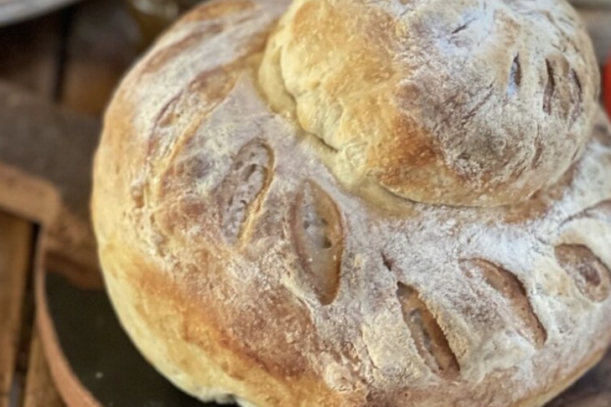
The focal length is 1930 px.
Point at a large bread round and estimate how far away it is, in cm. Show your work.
Position in the image: (342, 254)
Endpoints: (97, 167), (603, 349)
Span in pixels = √((603 − 97)² + (349 − 167)²) = 538 px
Physical span ≈ 20.9 cm
Distance from the camera = focal length × physical span / span in pixels = 1930 × 20.9 / 538 = 75.0 cm
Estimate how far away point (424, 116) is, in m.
0.727
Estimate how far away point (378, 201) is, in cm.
74.7
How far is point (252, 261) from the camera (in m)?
0.740
